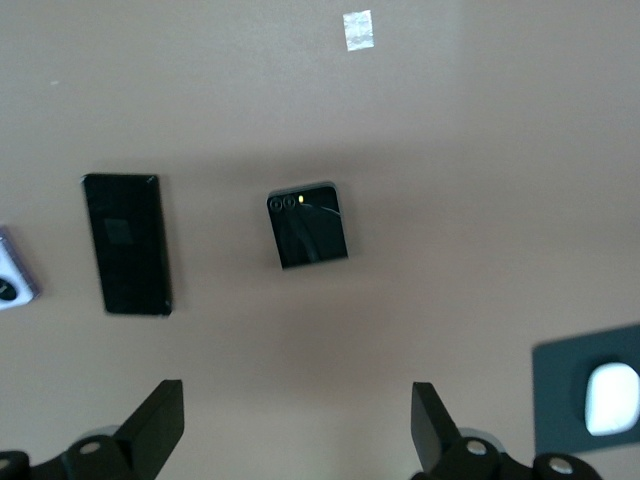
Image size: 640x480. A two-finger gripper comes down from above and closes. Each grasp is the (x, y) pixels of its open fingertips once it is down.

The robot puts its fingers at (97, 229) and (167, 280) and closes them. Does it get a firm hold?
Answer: No

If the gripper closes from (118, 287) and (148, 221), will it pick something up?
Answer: No

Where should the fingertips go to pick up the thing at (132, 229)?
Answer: [[89, 246], [174, 248]]

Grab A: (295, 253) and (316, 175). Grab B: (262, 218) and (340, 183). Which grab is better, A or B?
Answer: B

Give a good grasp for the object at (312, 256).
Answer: [[265, 233], [350, 217]]

